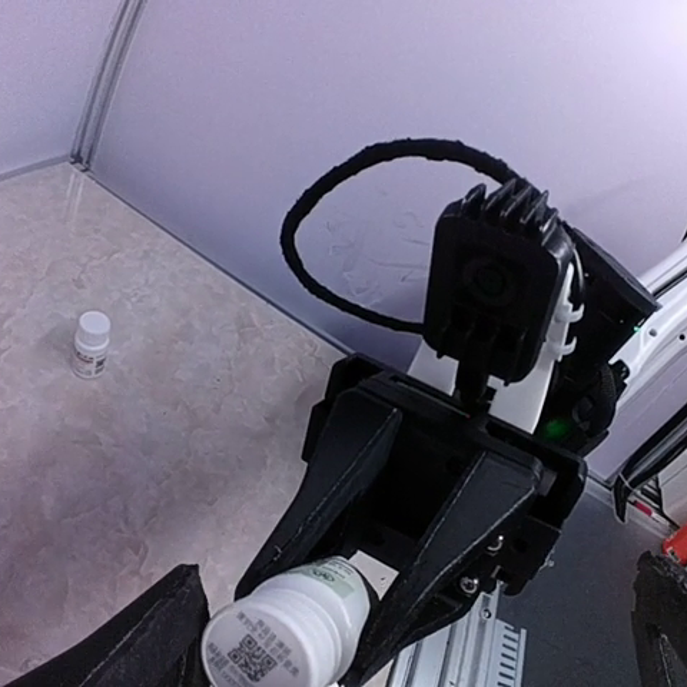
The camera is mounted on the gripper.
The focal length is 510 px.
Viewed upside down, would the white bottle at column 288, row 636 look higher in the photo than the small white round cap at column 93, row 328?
yes

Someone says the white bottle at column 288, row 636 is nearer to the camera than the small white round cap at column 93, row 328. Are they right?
yes

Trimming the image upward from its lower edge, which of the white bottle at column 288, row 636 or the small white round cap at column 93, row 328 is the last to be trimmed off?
the small white round cap

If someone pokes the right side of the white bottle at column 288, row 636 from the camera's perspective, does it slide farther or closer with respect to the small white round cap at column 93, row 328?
closer

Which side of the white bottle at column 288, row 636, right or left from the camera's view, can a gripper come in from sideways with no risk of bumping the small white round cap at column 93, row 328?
right

